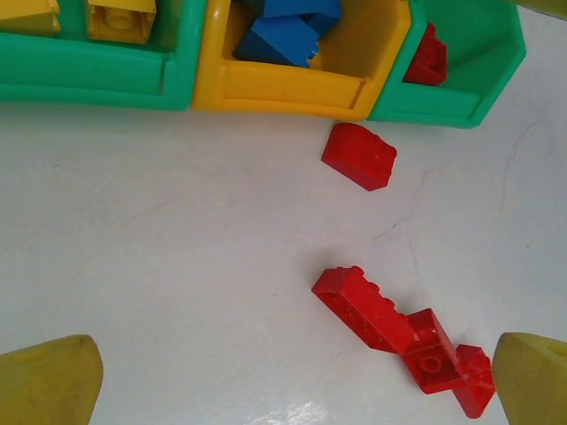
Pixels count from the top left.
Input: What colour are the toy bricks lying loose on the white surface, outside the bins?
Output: The loose toy bricks are red.
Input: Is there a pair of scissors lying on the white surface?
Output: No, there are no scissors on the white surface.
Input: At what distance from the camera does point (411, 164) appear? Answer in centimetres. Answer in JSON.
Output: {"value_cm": 32.2}
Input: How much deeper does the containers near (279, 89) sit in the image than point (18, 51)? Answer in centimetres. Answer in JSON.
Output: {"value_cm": 6.2}
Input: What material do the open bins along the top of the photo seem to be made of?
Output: The bins seem to be made of plastic.
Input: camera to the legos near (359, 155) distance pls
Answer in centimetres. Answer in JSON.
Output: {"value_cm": 27.1}
